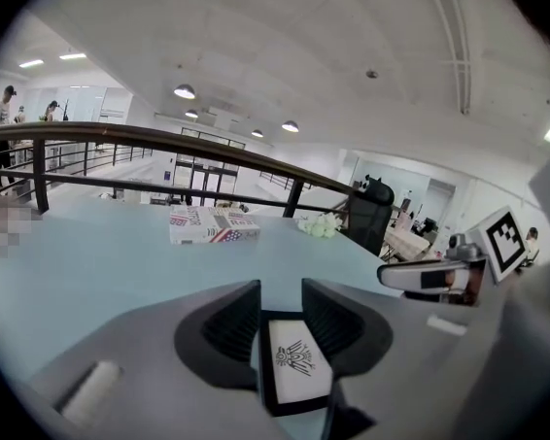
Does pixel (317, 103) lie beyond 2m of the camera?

Yes

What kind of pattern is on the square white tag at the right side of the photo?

It has a blocky black-and-white pattern, like a fiducial marker.

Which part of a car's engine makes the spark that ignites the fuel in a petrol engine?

The spark plug

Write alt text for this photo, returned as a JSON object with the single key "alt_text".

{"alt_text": "Fisheye view from a gripper over a pale blue table, with a printed box near a dark railing in a bright white room."}

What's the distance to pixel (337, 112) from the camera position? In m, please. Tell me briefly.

It's about 3.68m away.

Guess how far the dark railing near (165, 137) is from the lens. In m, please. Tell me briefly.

Its depth is about 0.43m.

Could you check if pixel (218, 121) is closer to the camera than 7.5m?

Yes

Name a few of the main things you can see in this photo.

Gripper, table, box, railing, chair, ceiling lamps

